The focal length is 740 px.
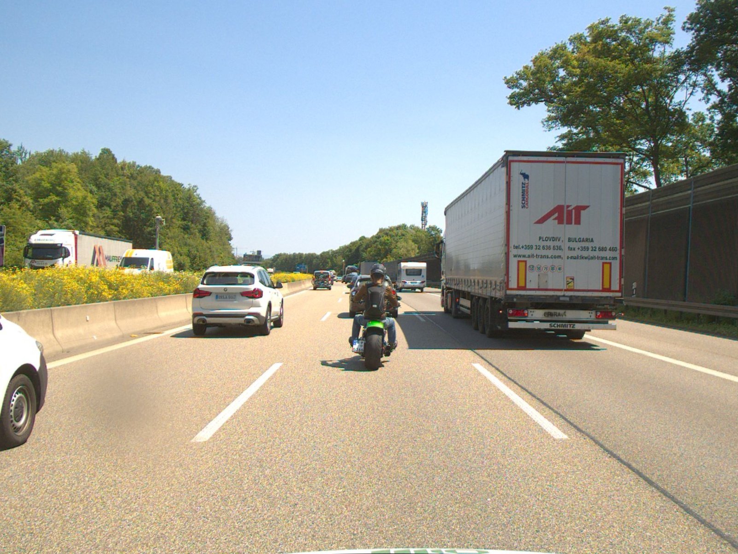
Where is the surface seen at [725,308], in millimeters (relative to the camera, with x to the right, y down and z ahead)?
(10302, 857, 21239)

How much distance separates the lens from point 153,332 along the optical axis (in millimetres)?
19494

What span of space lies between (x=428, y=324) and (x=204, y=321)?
821 cm

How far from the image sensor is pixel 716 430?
24.1 feet

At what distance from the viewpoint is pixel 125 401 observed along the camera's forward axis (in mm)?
9041

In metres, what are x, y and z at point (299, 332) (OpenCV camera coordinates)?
(-1.83, 1.39, 19.60)

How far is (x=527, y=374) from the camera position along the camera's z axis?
1157cm

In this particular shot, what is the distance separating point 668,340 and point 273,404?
39.8ft

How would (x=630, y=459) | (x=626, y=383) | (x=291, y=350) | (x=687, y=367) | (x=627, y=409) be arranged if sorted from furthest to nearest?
(x=291, y=350) → (x=687, y=367) → (x=626, y=383) → (x=627, y=409) → (x=630, y=459)

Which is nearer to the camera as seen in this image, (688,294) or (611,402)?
(611,402)

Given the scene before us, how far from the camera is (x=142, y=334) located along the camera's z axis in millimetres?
18459

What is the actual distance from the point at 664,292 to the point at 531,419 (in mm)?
23250

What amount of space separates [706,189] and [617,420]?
20714 mm

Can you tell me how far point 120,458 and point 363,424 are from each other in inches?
96.4

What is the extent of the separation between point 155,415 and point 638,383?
6635mm

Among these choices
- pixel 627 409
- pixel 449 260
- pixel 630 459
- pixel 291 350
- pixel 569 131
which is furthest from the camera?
pixel 569 131

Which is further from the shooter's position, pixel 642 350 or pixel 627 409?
pixel 642 350

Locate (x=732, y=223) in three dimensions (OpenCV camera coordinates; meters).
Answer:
(11.75, -1.64, 23.73)

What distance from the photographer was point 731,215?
23841 millimetres

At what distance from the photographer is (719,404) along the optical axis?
8907mm

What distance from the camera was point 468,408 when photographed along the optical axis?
28.2 ft

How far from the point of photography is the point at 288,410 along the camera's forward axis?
8.50m
